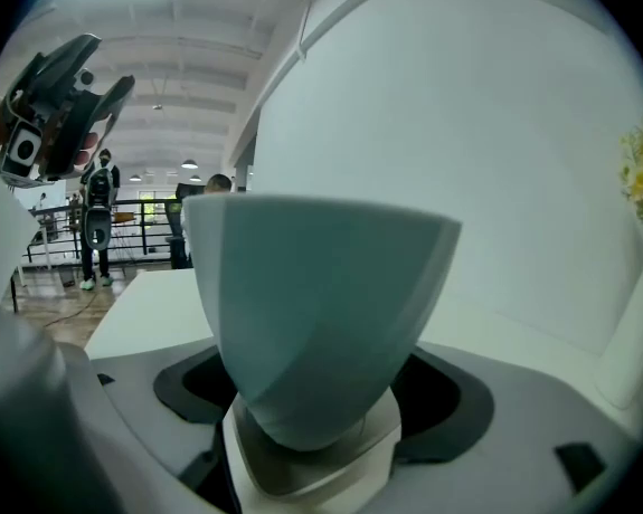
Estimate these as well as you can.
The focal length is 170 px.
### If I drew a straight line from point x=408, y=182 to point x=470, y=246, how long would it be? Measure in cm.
23.1 cm

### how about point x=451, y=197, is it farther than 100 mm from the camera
yes

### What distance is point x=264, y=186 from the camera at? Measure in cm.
144.6 cm

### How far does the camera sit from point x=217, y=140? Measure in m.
3.687 m

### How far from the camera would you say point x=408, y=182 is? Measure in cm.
41.7 cm

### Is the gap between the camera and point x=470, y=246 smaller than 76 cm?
yes

